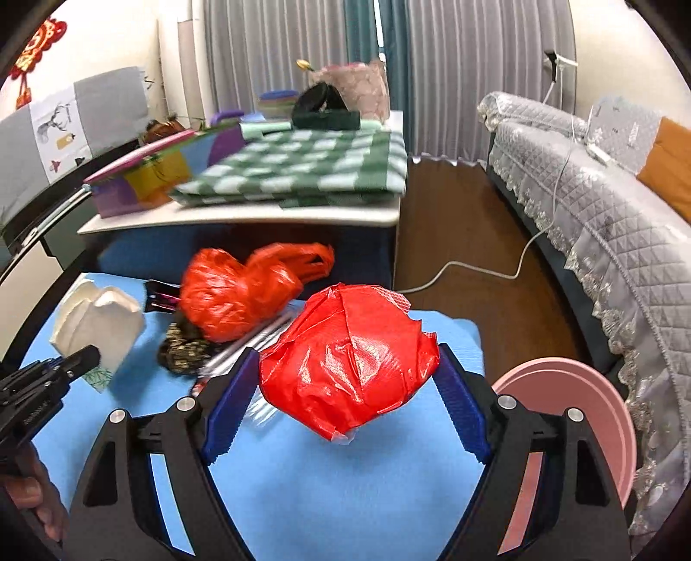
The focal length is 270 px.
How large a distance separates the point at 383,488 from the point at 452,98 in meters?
2.100

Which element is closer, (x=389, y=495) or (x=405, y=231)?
(x=389, y=495)

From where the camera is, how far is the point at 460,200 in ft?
3.930

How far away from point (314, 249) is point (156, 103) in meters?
2.105

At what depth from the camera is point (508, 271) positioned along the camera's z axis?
756 millimetres

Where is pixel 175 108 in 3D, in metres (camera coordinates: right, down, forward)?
(-1.229, -1.268, 1.303)

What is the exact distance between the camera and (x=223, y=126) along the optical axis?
37.0cm

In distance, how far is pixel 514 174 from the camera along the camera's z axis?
0.929m

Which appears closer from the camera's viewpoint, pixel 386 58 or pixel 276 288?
pixel 276 288

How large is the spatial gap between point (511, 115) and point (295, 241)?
59.05 inches

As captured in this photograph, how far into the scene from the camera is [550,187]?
638mm

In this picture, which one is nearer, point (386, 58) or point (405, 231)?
point (405, 231)

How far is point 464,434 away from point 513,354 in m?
0.599

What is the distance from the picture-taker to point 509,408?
0.211 ft

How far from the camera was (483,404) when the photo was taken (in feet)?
0.230

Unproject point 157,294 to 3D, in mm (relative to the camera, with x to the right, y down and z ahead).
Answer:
(-205, 12, 237)

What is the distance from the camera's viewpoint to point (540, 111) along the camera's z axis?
3.098 ft
